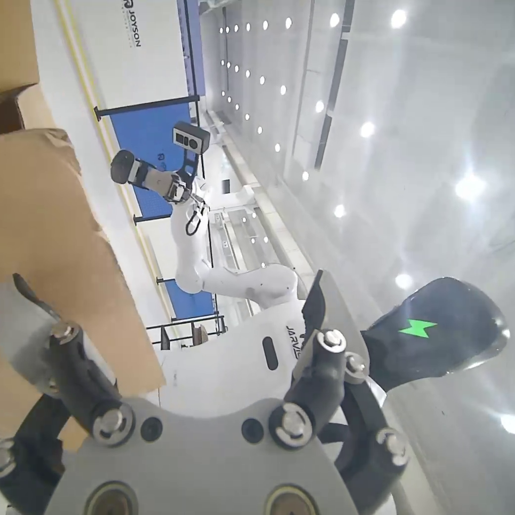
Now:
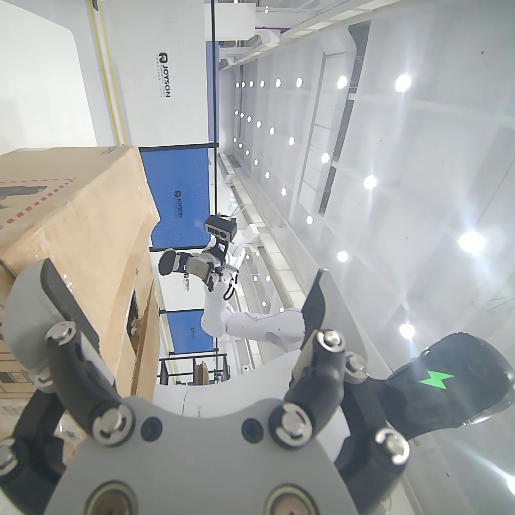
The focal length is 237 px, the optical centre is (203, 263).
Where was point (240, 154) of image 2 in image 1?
[230, 109]
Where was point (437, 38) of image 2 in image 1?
out of view
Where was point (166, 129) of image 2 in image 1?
[141, 85]
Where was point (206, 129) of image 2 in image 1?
[184, 81]
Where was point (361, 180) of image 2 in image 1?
[358, 128]
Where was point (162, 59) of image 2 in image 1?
[127, 4]
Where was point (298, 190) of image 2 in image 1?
[293, 145]
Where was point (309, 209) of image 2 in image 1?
[304, 165]
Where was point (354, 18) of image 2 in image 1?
out of view
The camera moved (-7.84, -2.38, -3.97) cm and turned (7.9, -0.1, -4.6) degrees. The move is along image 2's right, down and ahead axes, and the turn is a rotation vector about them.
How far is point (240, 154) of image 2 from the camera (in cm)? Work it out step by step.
Same point in image 1: (230, 109)
Lens distortion: small
Corrected for the turn = (230, 109) rotated by (-7.9, 0.1, 4.6) degrees = (239, 154)
Shift in x = 239 − 240 = -1 px, too small to triangulate
Depth ≈ 783.7 cm
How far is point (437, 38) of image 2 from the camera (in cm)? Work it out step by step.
Same point in image 1: out of view, so can't triangulate
Depth ≈ 282.8 cm
